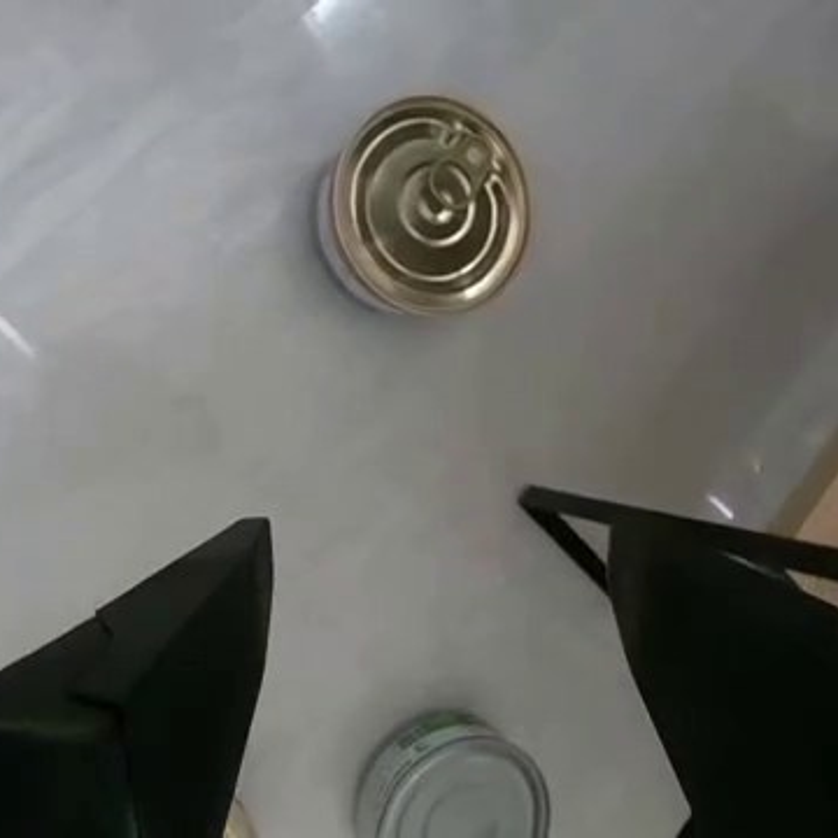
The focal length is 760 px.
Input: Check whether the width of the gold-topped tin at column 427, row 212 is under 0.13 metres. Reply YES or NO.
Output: YES.
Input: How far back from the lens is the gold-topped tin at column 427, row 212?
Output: 0.297 metres.
